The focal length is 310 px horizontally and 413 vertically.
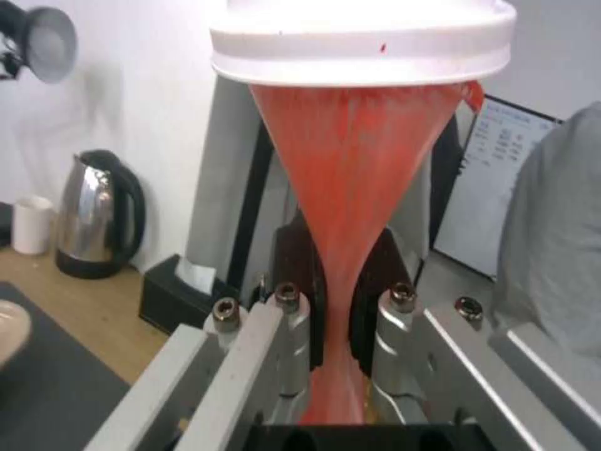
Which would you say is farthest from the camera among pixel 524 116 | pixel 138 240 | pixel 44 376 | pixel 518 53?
pixel 518 53

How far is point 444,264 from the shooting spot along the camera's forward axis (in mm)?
2512

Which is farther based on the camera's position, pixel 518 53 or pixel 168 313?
pixel 518 53

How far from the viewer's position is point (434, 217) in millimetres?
1479

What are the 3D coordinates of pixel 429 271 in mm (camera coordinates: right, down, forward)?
(1082, 295, 2570)

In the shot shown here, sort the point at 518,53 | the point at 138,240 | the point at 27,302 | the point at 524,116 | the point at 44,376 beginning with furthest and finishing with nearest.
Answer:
the point at 518,53, the point at 524,116, the point at 138,240, the point at 27,302, the point at 44,376

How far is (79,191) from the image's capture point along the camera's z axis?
727 mm

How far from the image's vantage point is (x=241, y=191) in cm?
92.1

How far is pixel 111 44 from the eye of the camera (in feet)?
2.642

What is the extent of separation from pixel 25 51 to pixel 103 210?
28.3 cm

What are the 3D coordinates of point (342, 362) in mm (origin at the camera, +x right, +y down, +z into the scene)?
(16, 39, 115)

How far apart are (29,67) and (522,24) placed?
110.69 inches

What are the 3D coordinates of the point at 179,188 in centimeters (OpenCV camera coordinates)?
(-31.4, -7.2, 78.9)

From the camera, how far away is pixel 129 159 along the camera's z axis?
837 millimetres

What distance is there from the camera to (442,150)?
4.717ft

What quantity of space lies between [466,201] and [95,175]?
7.315 feet

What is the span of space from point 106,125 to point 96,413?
23.29 inches

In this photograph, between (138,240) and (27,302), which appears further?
(138,240)

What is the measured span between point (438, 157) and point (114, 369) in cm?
138.3

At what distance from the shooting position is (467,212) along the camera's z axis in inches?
86.43

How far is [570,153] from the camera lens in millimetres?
697

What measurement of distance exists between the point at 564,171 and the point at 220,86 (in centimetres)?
82.0

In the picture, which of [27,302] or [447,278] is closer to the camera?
[27,302]
